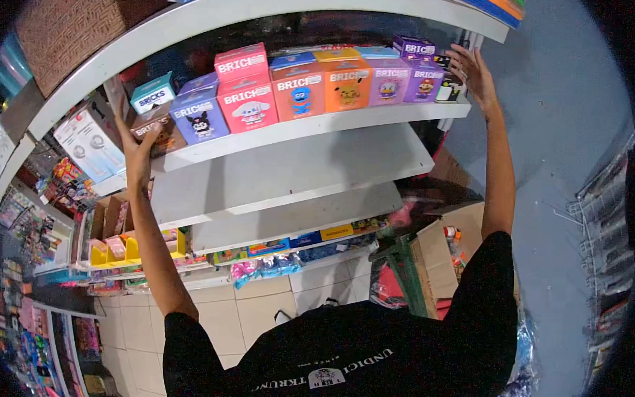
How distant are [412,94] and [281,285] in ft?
4.32

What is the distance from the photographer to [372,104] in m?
0.36

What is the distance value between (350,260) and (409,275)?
17.64 inches

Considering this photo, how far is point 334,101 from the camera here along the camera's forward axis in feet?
1.11

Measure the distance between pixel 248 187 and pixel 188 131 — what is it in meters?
0.29

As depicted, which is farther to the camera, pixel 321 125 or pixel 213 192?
pixel 213 192

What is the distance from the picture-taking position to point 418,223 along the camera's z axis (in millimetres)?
1042

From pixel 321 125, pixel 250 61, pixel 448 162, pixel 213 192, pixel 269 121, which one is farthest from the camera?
pixel 448 162

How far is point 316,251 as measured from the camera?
1256 mm

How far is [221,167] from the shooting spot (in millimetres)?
608

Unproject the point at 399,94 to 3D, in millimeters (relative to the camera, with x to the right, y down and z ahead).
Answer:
(154, -190, 357)

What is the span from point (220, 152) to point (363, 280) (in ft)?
4.31

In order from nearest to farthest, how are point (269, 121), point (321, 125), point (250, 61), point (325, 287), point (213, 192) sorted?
point (250, 61) → point (269, 121) → point (321, 125) → point (213, 192) → point (325, 287)

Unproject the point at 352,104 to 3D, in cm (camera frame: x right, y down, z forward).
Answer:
(6.2, -16.0, 34.9)

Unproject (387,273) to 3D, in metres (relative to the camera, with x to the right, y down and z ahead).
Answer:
(0.460, 0.484, 1.338)

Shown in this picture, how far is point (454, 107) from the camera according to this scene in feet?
1.29

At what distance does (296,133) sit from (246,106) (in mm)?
103

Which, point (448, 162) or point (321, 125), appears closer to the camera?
point (321, 125)

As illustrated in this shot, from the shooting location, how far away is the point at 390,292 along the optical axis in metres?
1.30

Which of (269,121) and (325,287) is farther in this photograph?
(325,287)

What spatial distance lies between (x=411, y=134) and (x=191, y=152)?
2.070 ft

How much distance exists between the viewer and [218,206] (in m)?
0.56

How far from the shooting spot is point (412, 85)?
337mm
